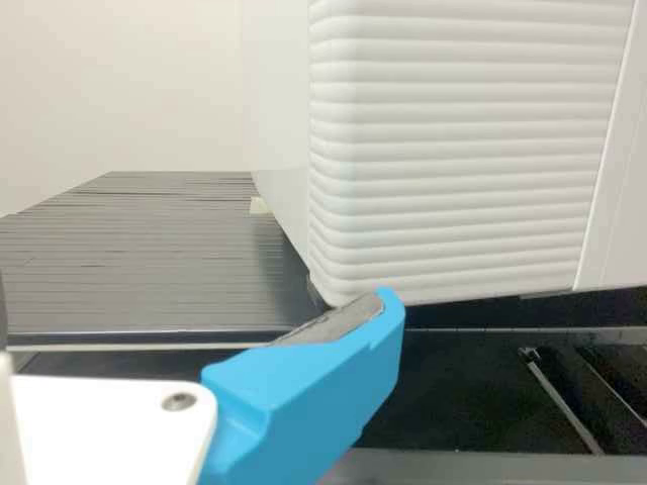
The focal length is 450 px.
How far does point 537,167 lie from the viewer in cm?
13.8

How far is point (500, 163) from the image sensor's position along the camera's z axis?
0.135 meters

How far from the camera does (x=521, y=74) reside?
0.415 feet

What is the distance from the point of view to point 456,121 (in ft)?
0.421

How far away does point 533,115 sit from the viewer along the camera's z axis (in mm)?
132
